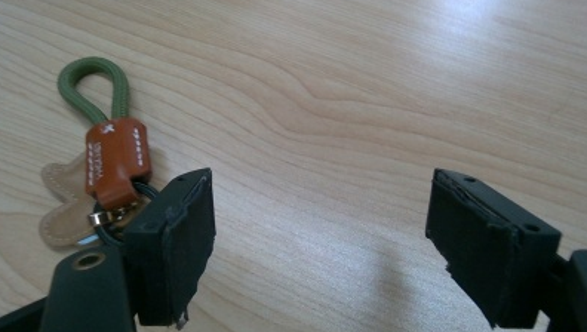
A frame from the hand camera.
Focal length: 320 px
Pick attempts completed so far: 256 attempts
### Quick check: how far is the surface at (12, 212) from the surface at (14, 125)? A rough figure will do.
My estimate is 5 cm.

### I want the one farther from the camera, the surface at (137, 183) or the surface at (156, 86).
The surface at (156, 86), I'd say.

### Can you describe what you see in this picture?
Two black gripper fingers are open above a light wood-grain surface, with a keychain that has a green cord loop and a brown leather-like piece lying on the left.

### At what distance from the camera does the surface at (14, 125) appear? A rough figure will do.
I'd say 16 cm.

### Compute the depth of the keychain located at (114, 150) in camera coordinates. A rough figure will do.
Maybe 13 cm.

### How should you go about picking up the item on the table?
Move left to line up with it, then close gently around its firm brown section.

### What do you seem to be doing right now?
I seem to be getting ready to pick up an item from the table, though I can't be sure from one picture.

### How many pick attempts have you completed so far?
256 attempts

